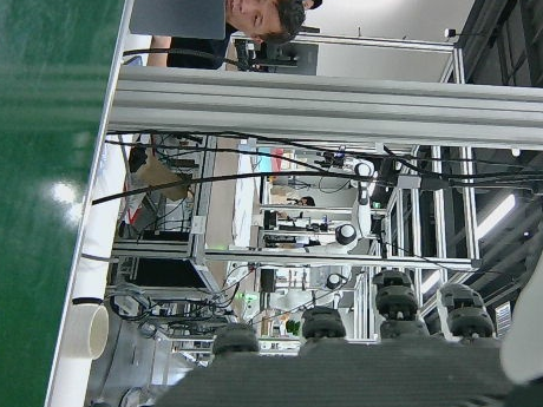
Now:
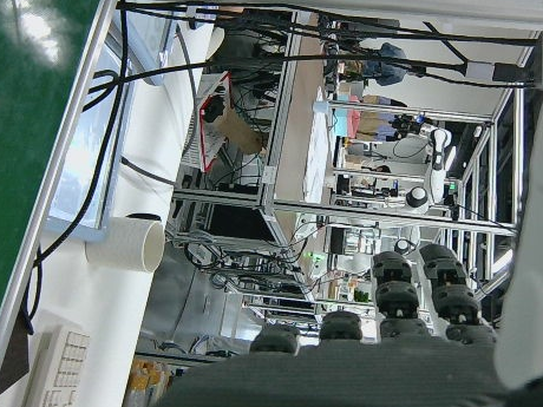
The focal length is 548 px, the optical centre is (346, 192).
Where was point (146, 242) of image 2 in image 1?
[92, 329]
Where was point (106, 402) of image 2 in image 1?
out of view
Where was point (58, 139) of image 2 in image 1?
[61, 319]
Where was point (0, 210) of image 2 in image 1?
[24, 403]
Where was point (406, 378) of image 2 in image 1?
on the gripper
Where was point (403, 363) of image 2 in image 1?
on the gripper
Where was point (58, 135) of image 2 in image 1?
[61, 315]
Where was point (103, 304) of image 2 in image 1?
hidden
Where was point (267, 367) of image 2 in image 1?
on the gripper
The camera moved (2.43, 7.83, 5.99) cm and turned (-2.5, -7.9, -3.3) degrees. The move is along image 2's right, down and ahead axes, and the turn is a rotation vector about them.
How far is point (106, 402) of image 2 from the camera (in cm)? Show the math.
Match in image 1: out of view, so can't triangulate
Estimated depth ≈ 96.9 cm
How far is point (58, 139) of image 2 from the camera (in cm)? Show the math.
Match in image 1: (61, 319)
Lens distortion: small
Corrected for the turn = (61, 319) rotated by (2.5, 7.9, 3.3) degrees = (147, 274)
Parallax in y = 274 − 139 = 135 px
Pixels from centre = 274 − 192 = 82 px
Depth = (focal length × move down − pixels from centre × move ahead) / parallax = (548 × 7.83 − 82 × 5.99) / 135 = (4290.84 − 491.18) / 135 = 3799.66 / 135 = 28.1 cm
